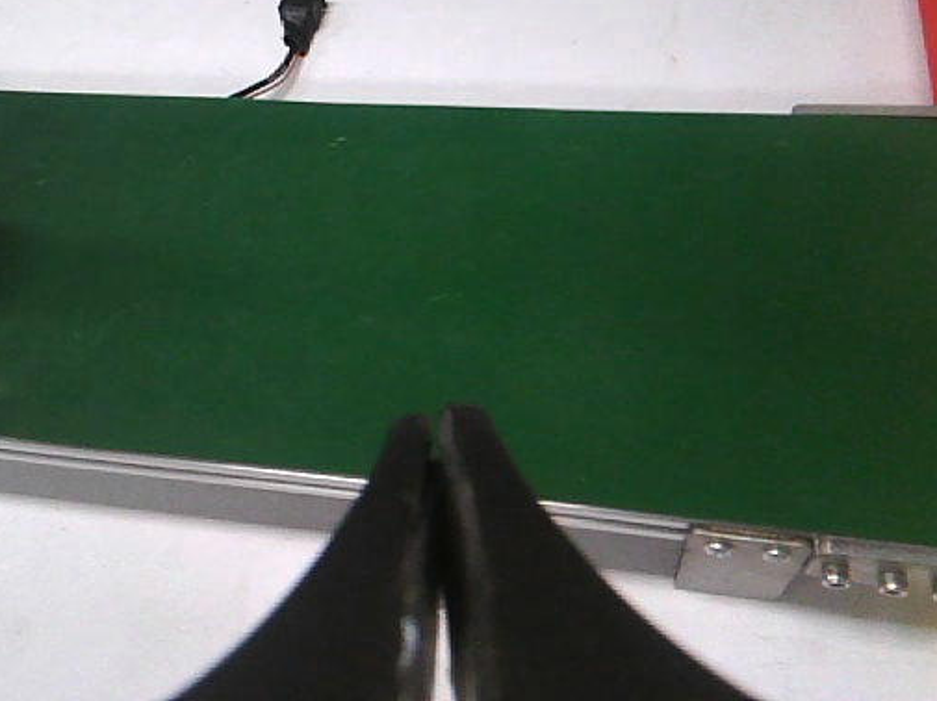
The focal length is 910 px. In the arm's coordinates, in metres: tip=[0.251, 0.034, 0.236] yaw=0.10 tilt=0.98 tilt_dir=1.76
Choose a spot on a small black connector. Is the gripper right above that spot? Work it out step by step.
Small black connector: at (301, 6)
Where the gripper would land: (535, 692)
Offset right in the picture ≈ -0.099 m
Offset up in the picture ≈ 0.333 m
Picture right, in the arm's axes = (cos(yaw), sin(yaw)) = (cos(0.10), sin(0.10)) = (0.995, 0.100)
Picture up, in the arm's axes = (-sin(yaw), cos(yaw)) = (-0.100, 0.995)
Move = offset right · picture right + offset up · picture up = -0.099 · (0.995, 0.100) + 0.333 · (-0.100, 0.995) = (-0.132, 0.321) m
Target = tip + move = (0.251, 0.034) + (-0.132, 0.321) = (0.119, 0.355) m
Distance to move = √((-0.132)² + 0.321²) = 0.347 m
Lined up (within 0.02 m)? 0.347 ≥ 0.02, so no
